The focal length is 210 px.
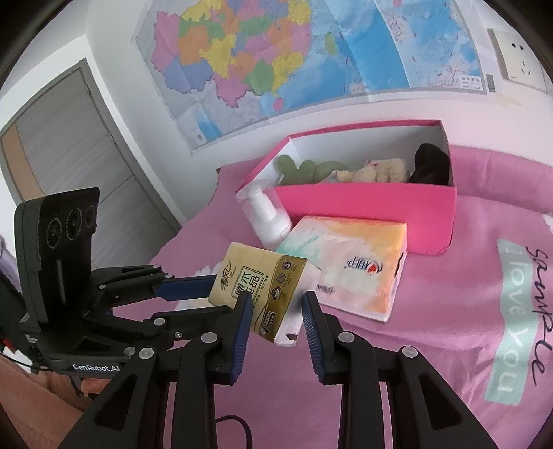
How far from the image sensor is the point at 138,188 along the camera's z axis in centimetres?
118.8

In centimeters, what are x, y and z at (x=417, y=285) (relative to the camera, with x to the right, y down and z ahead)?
(14.2, 4.3, 18.0)

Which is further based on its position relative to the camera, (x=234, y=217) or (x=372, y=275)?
(x=234, y=217)

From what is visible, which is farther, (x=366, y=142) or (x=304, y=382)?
(x=366, y=142)

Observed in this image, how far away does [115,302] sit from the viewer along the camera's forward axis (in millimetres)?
139

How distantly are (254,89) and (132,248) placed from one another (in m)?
1.328

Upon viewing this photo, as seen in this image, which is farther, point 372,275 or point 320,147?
point 320,147

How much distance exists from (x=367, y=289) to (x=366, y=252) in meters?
0.035

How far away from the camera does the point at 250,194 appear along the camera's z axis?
0.746 feet

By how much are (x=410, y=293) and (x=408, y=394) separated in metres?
0.161

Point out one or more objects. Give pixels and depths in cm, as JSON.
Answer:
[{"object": "pastel orange-and-mint tissue box", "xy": [349, 255], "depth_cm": 17.8}]

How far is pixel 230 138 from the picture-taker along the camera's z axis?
0.567 meters

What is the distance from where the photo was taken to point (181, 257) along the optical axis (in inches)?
16.96

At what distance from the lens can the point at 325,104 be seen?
1.088 feet

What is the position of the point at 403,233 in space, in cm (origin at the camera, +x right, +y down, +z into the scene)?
(11.9, -0.9, 17.7)

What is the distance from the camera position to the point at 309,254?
0.659 feet

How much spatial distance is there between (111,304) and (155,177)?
1.417 meters

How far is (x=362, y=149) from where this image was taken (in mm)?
319
